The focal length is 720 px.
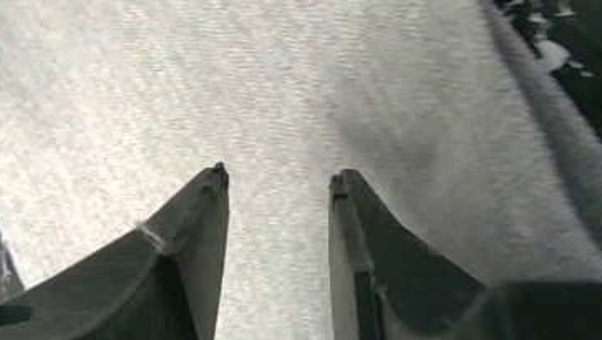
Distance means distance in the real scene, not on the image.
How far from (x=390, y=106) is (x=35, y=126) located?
194 mm

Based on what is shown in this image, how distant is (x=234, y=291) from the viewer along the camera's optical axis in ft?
0.730

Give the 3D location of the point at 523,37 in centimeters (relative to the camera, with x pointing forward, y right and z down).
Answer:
(13.2, 4.1, -2.5)

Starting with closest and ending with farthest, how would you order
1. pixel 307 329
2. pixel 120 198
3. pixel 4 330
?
pixel 4 330 → pixel 307 329 → pixel 120 198

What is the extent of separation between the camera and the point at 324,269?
0.615 ft

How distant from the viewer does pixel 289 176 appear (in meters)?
0.189

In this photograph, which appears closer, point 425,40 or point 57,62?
point 425,40

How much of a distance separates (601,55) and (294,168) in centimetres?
8.7

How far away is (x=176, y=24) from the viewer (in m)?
0.213

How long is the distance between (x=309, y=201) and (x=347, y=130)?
0.026 meters

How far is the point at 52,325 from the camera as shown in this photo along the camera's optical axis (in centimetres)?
7.1

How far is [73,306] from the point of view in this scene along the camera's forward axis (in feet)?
0.262

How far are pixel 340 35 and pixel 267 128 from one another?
0.130ft

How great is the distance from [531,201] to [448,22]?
0.123ft

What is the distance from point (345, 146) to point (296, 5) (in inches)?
1.41

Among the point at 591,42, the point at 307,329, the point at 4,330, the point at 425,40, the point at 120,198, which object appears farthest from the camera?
the point at 120,198

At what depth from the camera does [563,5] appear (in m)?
0.124

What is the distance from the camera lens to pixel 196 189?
132 millimetres

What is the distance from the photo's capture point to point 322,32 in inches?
6.53

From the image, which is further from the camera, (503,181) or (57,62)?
(57,62)

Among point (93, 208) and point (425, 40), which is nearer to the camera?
point (425, 40)

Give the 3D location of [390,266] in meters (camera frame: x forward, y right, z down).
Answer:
(0.092, 0.011, 0.012)

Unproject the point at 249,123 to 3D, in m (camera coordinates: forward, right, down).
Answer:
(0.196, -0.014, -0.013)
